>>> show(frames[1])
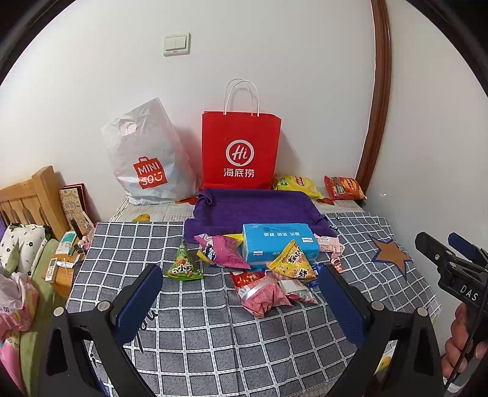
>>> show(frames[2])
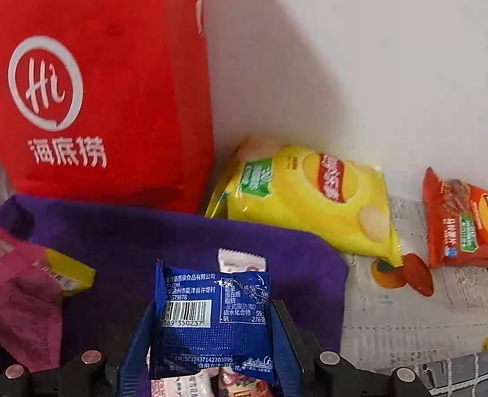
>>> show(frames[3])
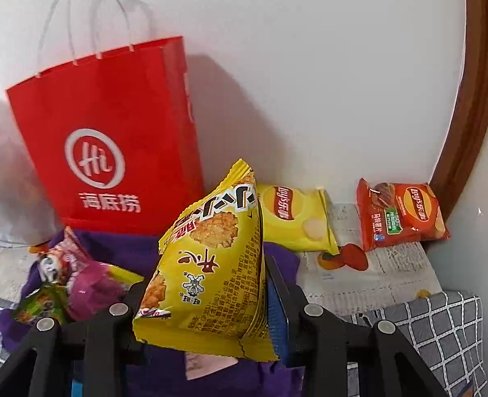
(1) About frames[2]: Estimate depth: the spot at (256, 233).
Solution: 0.210m
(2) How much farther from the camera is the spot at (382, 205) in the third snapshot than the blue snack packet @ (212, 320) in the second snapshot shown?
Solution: 0.265m
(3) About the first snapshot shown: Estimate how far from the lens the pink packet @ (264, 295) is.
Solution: 0.270m
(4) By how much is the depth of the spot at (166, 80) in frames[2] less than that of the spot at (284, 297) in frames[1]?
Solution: 0.126m
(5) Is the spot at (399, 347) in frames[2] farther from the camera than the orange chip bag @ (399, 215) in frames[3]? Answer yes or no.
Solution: no
